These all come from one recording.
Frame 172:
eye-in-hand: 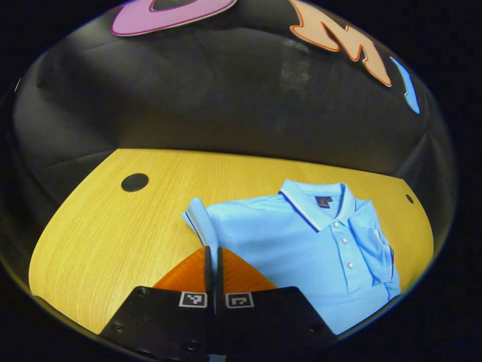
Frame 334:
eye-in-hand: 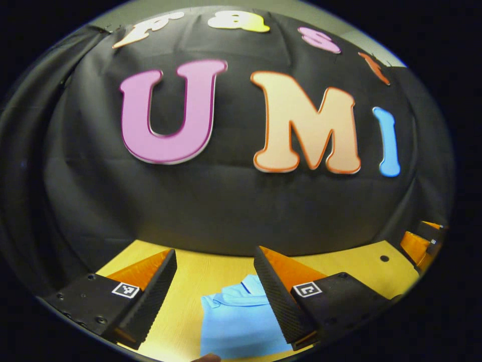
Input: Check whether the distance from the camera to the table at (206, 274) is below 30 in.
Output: yep
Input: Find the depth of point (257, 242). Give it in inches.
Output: 17.2
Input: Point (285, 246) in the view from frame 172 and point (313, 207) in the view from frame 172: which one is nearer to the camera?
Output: point (285, 246) in the view from frame 172
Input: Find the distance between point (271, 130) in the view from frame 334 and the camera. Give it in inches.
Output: 13.8
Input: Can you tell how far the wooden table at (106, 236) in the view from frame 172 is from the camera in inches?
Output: 5.6
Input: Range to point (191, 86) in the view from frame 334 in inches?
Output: 12.0
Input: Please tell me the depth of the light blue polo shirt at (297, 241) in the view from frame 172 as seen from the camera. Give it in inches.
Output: 7.8
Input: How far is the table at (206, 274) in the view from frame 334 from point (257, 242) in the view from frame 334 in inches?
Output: 7.1
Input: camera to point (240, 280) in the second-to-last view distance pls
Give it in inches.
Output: 3.3
